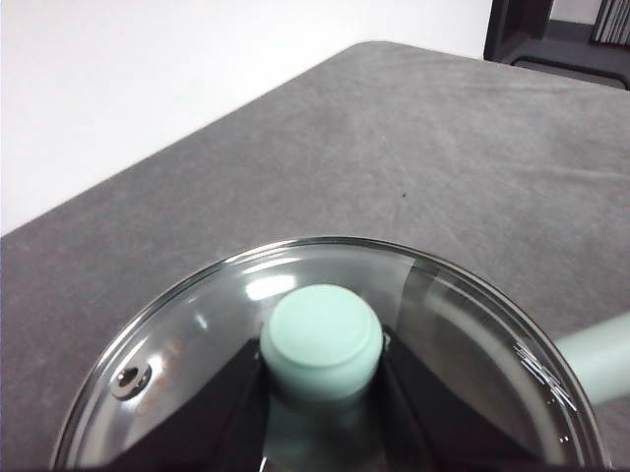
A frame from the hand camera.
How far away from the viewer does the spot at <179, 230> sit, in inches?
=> 17.0 inches.
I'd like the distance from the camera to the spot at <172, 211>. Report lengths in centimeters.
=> 45.4 centimeters.
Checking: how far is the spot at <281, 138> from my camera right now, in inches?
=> 21.8 inches.
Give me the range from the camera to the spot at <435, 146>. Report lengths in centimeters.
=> 52.1 centimeters.
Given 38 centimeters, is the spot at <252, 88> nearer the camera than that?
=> Nope.
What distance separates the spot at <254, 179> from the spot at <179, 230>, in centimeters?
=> 10.3 centimeters.
